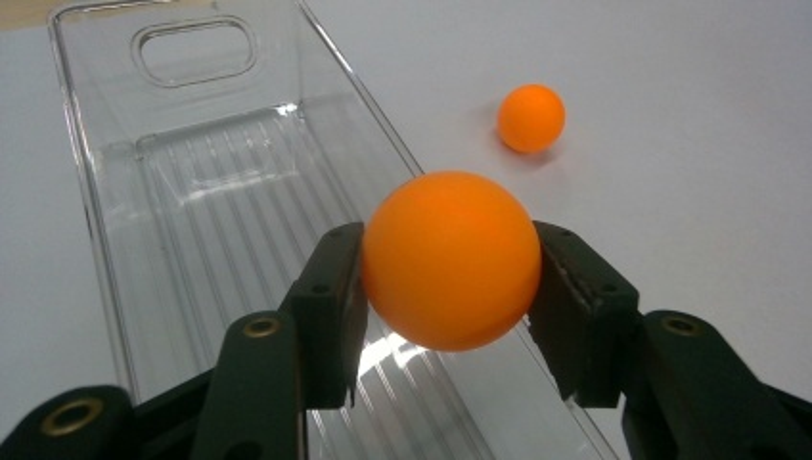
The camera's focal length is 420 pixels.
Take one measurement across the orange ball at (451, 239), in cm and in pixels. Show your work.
Physical span ≈ 3.2 cm
Edges: (451, 173), (451, 349)
Span in pixels = 349 - 173 = 176 px
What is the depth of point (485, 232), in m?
0.07
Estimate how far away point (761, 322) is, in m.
0.22
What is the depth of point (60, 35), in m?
0.16
